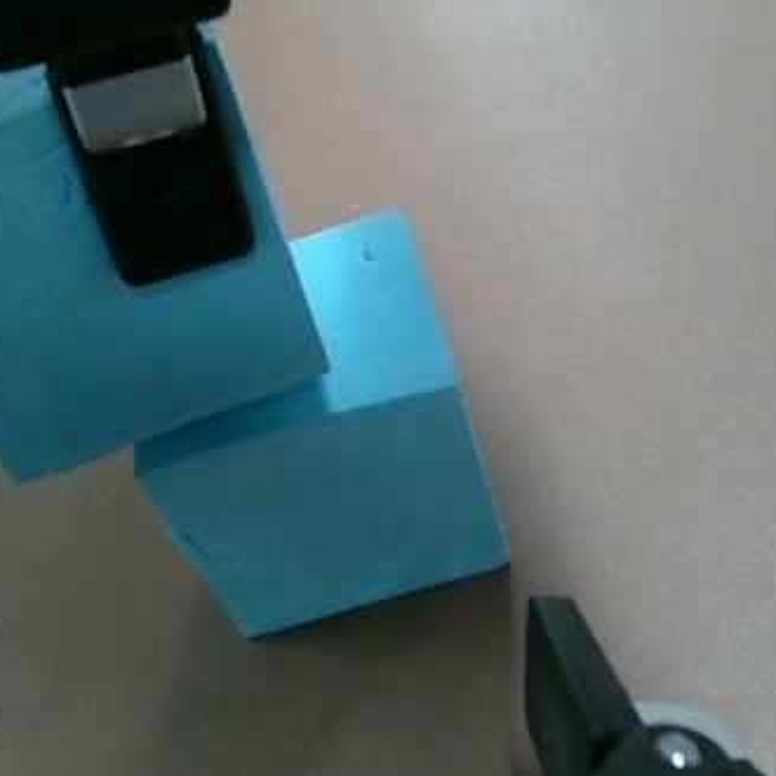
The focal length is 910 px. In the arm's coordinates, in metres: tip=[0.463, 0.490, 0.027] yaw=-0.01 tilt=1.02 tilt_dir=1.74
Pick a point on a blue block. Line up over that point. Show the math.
Blue block: pixel (330, 497)
Going straight down, the gripper lands at: (328, 705)
Gap right in the image ≈ 0.013 m
Gap up in the image ≈ 0.022 m
Image right, in the arm's axes = (cos(yaw), sin(yaw)) = (cos(-0.01), sin(-0.01)) = (1.000, -0.010)
Image up, in the arm's axes = (-sin(yaw), cos(yaw)) = (0.010, 1.000)
Move = gap right · image right + gap up · image up = 0.013 · (1.000, -0.010) + 0.022 · (0.010, 1.000) = (0.013, 0.022) m
Target = tip + move = (0.463, 0.490) + (0.013, 0.022) = (0.476, 0.512) m
Distance to move = √(0.013² + 0.022²) = 0.026 m
Already lined up (within 0.02 m)? 0.026 ≥ 0.02, so no
